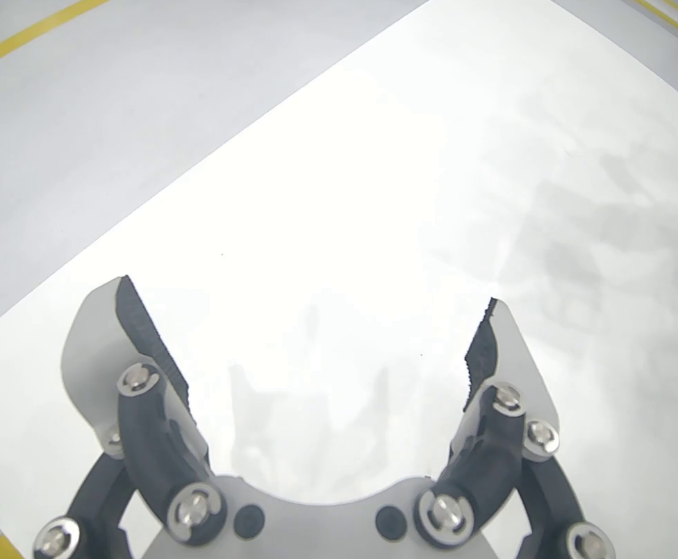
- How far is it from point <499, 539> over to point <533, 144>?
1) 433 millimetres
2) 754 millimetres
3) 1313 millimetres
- 1)
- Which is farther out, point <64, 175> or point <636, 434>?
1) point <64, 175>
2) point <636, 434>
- 1)
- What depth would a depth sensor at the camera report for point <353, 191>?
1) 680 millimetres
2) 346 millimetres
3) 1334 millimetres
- 2)
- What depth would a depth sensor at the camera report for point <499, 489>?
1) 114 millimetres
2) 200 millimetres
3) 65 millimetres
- 3)
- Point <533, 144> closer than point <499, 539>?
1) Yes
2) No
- 2)
